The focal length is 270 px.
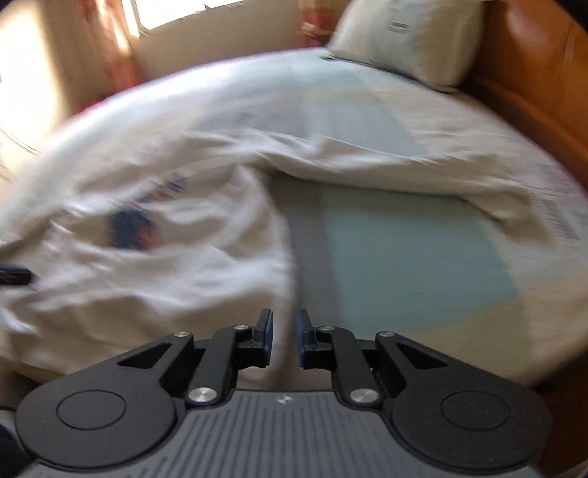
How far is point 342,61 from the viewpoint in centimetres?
84.6

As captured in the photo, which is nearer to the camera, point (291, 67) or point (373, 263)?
point (373, 263)

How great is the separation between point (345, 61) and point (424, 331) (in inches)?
41.27

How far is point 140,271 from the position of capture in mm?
268

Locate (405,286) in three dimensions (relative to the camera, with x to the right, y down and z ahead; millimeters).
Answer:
(104, 30, 220)

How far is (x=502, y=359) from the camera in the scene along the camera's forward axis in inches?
6.19

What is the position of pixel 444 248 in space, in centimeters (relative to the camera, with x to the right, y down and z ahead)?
(15.6, -0.3, 23.5)

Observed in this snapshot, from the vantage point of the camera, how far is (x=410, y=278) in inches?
8.80

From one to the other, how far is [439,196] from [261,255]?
0.712ft

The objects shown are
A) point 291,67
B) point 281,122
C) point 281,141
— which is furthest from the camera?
point 291,67

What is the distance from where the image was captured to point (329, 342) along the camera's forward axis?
9.3 centimetres

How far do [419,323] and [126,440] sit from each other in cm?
21.2

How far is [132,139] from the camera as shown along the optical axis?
1.902 ft

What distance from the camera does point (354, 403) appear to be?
0.184 ft

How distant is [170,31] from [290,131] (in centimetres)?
245.6

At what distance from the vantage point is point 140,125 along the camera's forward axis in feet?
2.151

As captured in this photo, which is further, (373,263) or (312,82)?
(312,82)

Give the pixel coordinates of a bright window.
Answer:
(165, 14)
